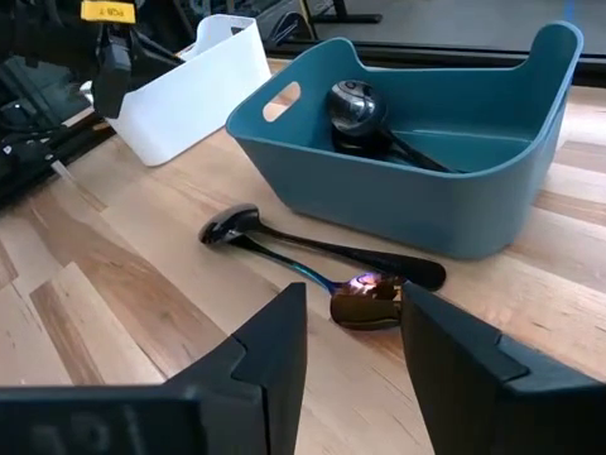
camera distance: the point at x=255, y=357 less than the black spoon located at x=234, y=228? Yes
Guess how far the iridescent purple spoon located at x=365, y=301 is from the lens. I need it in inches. From the viewpoint of this photo, the iridescent purple spoon located at x=365, y=301 is 8.5 inches away.
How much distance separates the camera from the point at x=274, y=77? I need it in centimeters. In camera coordinates, the point at x=274, y=77 has a depth of 31.7 centimeters.
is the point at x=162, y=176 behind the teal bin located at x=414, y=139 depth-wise Yes
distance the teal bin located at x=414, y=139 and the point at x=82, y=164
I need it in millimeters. A string stretched from the teal bin located at x=414, y=139 to the point at x=82, y=164 would measure 423 millimeters.
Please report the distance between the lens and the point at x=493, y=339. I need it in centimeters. The point at x=493, y=339 appears at a camera distance of 7.2 centimeters.
